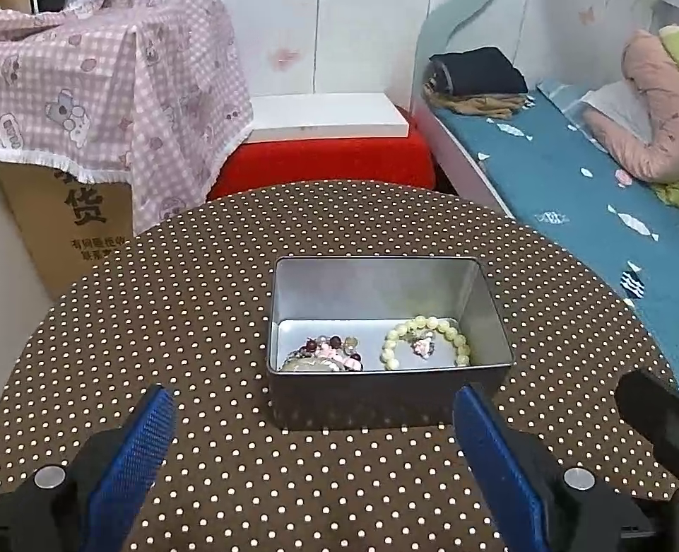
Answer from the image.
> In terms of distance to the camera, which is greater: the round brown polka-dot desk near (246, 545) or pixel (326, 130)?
Pixel (326, 130)
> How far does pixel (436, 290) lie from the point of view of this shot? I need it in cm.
32.3 cm
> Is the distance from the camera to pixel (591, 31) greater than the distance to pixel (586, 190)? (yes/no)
Yes
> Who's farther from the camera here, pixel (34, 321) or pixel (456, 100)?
Pixel (456, 100)
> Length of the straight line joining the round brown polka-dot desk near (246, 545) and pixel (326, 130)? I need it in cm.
126.6 cm
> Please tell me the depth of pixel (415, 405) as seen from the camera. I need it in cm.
25.8 cm
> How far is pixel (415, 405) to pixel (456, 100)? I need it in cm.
132.6 cm
